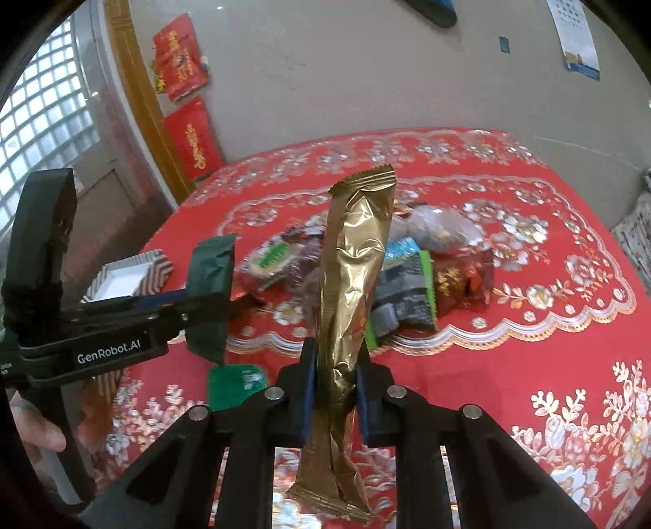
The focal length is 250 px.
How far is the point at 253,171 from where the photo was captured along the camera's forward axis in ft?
1.751

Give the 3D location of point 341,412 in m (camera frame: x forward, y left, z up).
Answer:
(0.091, -0.004, -0.053)

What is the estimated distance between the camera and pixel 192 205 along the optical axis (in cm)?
50.0

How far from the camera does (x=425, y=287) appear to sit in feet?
0.576

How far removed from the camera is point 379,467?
0.407 feet

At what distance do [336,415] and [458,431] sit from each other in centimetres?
4.9

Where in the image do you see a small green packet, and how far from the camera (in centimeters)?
(234, 385), 15.9 centimeters

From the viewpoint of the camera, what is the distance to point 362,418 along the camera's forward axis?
7.2cm

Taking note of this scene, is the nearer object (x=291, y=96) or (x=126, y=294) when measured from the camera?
(x=126, y=294)

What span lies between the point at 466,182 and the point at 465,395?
31.0 centimetres

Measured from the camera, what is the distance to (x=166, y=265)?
312 millimetres

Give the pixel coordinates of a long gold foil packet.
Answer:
[350, 309]

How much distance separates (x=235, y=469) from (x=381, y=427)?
44mm

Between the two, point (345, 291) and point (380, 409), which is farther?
point (345, 291)

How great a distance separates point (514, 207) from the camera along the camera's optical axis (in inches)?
10.15

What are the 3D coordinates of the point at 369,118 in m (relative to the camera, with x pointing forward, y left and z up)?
(0.548, -0.098, 0.421)

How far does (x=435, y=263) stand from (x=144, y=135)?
0.871 meters

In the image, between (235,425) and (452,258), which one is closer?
(235,425)

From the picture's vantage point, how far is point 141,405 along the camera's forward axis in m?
0.179
